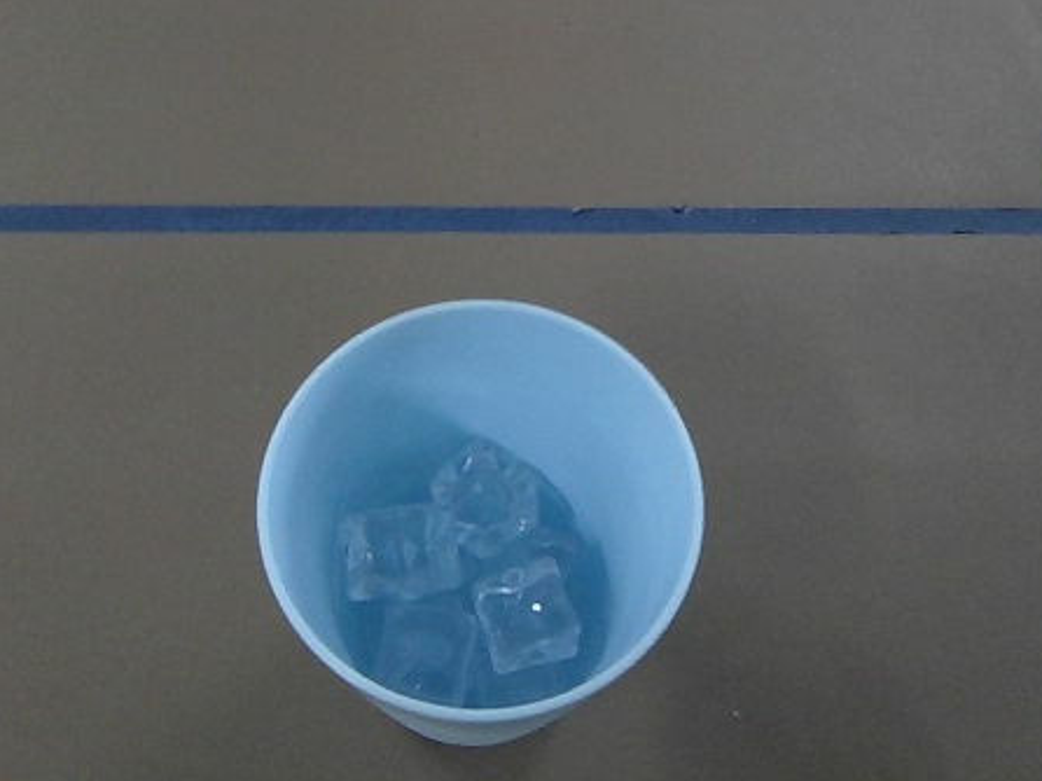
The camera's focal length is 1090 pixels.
How wide is the ice near column 531, row 623, for grasping purposes?
[1] 0.196 meters
[2] 0.090 meters
[3] 0.042 meters
[4] 0.019 meters
4
How far apart, point to point, are the ice near column 531, row 623 and the blue cup near column 519, row 375?
[1] 0.054 meters
[2] 0.035 meters
1
